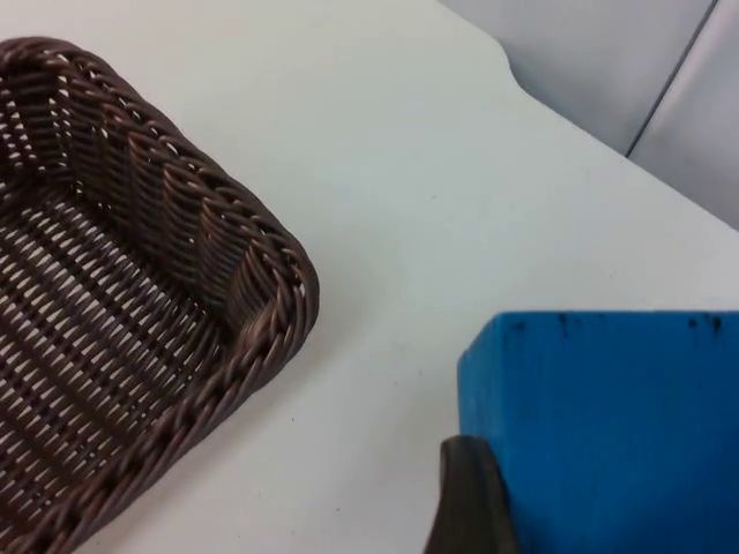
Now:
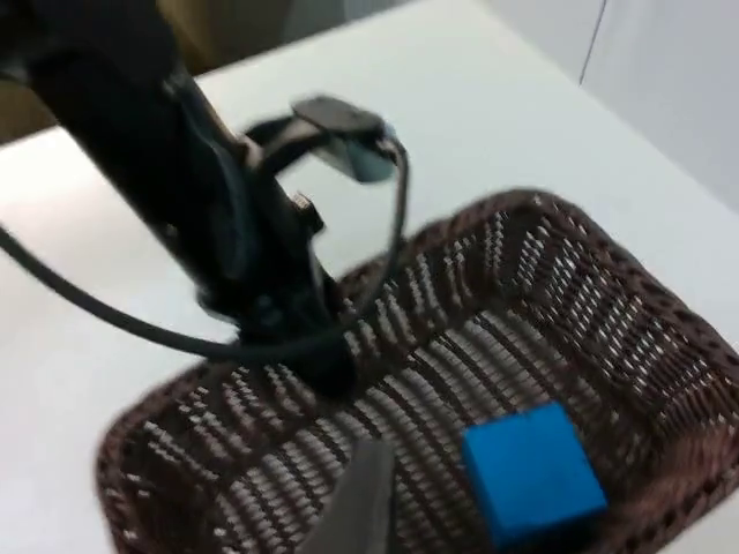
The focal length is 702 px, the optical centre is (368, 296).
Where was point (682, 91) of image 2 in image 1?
out of view
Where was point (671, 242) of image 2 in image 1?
[378, 53]
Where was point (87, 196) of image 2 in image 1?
out of view
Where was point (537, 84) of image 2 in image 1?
out of view
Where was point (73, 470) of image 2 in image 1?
out of view
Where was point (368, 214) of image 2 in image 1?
hidden
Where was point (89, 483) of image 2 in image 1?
out of view
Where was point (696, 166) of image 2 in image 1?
out of view
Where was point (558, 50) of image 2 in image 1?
out of view
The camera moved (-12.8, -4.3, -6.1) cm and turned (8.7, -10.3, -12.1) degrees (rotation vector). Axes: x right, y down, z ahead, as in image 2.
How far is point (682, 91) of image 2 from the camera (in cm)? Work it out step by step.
Match in image 1: out of view, so can't triangulate
Depth ~ 64.5 cm
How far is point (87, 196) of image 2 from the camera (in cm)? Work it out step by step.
Match in image 1: out of view, so can't triangulate
Depth ~ 64.5 cm
